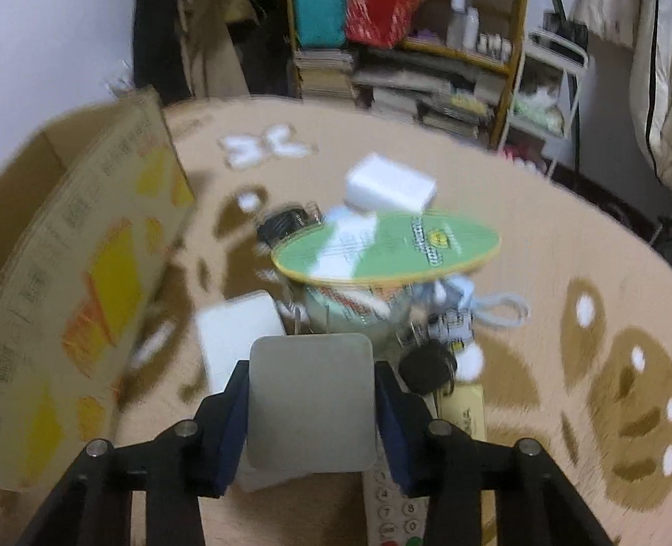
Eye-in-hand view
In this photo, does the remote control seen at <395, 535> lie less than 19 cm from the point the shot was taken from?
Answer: yes
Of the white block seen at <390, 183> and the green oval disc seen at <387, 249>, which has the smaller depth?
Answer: green oval disc
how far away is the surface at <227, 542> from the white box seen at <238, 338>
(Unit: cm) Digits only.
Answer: 11.8
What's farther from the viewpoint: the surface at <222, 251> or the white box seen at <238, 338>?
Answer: surface at <222, 251>
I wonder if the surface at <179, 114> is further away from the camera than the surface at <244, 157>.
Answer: yes
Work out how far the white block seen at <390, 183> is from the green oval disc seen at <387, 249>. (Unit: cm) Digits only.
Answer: 7.7
